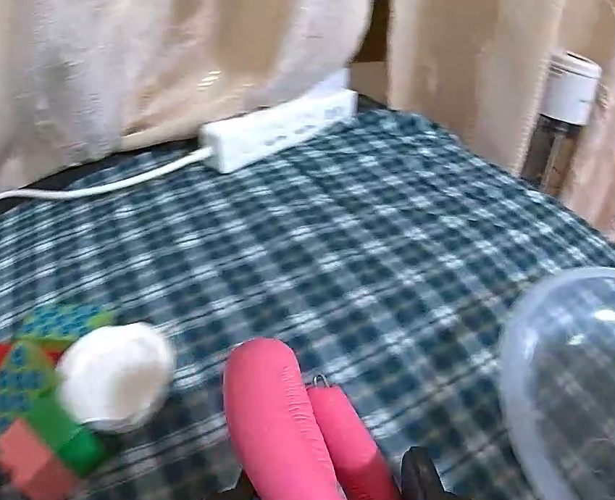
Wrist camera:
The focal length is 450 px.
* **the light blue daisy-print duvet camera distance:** No light blue daisy-print duvet in this image.
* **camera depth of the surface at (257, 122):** 41.4cm.
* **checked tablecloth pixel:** (374, 285)
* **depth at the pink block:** 15.2cm.
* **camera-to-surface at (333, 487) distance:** 8.6cm.
